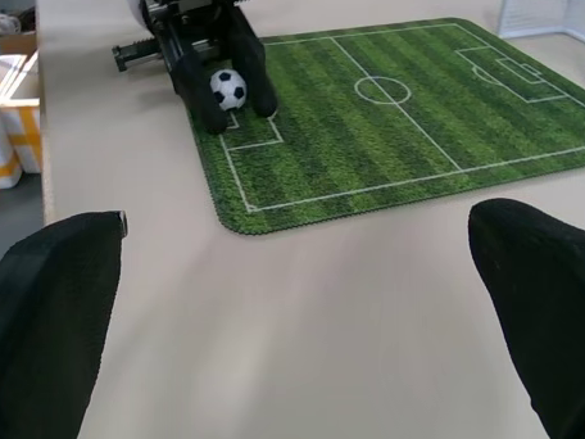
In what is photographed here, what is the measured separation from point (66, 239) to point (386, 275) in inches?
5.31

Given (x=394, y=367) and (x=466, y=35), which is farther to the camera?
(x=466, y=35)

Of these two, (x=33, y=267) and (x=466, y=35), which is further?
(x=466, y=35)

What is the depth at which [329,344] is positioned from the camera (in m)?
0.168

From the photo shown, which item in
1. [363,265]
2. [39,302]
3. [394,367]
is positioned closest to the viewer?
[39,302]

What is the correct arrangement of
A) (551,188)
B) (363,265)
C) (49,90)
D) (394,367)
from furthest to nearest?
(49,90) > (551,188) > (363,265) > (394,367)

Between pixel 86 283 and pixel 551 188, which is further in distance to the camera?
pixel 551 188

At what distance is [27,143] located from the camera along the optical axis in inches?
55.87

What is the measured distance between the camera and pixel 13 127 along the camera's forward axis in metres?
1.379

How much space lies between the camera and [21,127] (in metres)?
1.383

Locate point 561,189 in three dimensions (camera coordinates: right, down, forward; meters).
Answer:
(0.121, -0.014, 0.230)

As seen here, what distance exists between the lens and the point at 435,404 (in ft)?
0.499

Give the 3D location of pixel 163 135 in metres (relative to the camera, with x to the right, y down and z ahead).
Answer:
(-0.067, -0.044, 0.261)

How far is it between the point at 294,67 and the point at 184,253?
0.562 feet

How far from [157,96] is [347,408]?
21.2 cm

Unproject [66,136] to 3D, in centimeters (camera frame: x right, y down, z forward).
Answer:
(-11.8, -4.3, 25.8)

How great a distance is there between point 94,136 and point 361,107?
0.146 meters

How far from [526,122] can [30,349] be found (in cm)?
27.2

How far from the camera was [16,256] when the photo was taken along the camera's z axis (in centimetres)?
7.2

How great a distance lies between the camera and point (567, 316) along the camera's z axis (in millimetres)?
73

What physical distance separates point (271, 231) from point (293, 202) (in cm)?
2.0

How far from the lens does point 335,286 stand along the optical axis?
0.187 metres

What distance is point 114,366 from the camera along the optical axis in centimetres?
16.1
